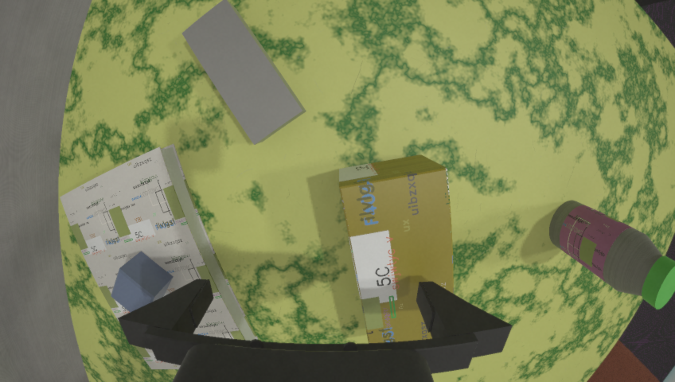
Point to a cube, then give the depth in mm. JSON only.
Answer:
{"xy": [140, 282], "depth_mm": 165}

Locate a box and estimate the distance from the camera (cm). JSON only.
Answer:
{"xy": [397, 240], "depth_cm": 15.2}

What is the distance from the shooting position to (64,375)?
16.14 inches

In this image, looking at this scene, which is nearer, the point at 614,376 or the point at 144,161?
the point at 144,161

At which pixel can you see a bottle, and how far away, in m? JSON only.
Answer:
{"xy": [614, 252], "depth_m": 0.132}

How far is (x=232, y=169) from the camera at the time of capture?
19.5 cm

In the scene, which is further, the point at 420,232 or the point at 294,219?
the point at 294,219

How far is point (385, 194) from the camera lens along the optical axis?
0.479 feet

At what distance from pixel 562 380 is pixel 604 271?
0.25 m

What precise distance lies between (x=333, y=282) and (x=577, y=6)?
30.0cm

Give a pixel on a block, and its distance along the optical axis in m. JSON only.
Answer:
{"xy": [243, 72], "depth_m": 0.160}

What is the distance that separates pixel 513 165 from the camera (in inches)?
7.62

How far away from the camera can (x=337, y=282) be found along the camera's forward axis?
216 millimetres

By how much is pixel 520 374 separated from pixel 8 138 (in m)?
0.72

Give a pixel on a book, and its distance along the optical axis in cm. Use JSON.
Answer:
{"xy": [155, 228], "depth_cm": 18.5}

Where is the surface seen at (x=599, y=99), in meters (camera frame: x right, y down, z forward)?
(0.220, -0.076, 0.179)

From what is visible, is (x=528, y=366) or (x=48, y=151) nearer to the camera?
(x=528, y=366)

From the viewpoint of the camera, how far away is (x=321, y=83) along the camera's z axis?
0.596 ft

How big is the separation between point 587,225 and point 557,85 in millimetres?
106

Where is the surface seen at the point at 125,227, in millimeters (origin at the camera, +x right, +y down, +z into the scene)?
(-157, 27, 186)

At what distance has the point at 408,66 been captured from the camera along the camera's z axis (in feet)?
0.58

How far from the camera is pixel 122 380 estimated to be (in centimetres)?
25.9
